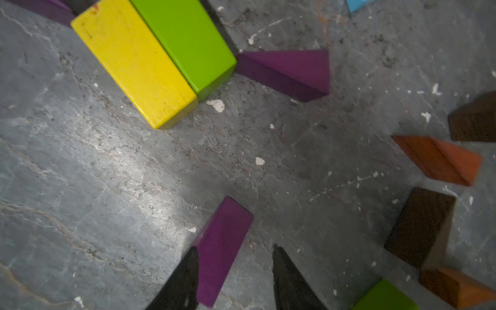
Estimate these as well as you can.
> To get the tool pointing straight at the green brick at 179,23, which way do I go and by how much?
Left by 3.1 centimeters, up by 10.5 centimeters.
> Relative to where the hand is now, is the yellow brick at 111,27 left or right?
Left.
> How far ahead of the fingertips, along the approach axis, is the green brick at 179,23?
Roughly 4.5 centimeters.
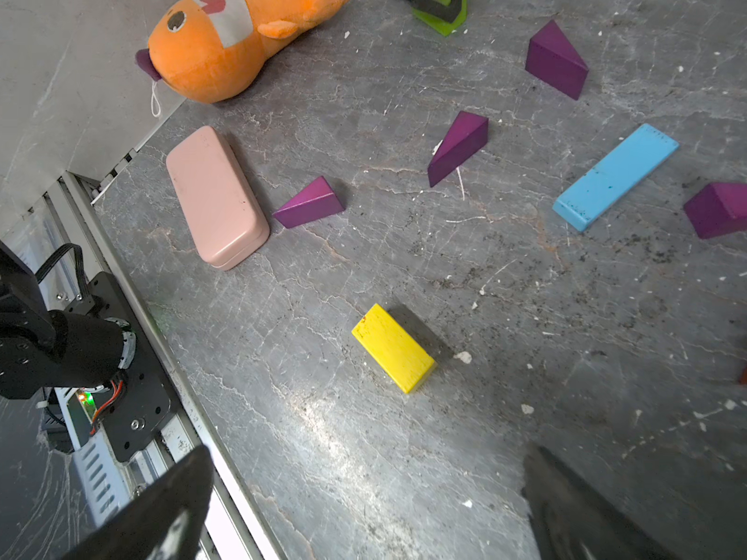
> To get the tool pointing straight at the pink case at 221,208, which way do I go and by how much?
Left by 15.6 centimeters, up by 0.7 centimeters.
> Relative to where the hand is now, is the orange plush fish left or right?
Left.
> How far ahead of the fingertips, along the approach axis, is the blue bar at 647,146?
Roughly 19.0 centimeters.
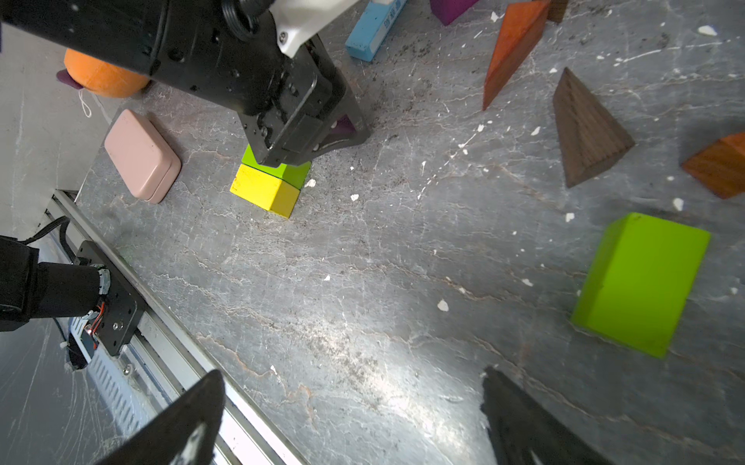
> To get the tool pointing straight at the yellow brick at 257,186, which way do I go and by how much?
Left by 9.8 centimeters, up by 1.4 centimeters.
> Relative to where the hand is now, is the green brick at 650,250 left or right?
Right.
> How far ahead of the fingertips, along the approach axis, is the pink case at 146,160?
Roughly 27.8 centimeters.
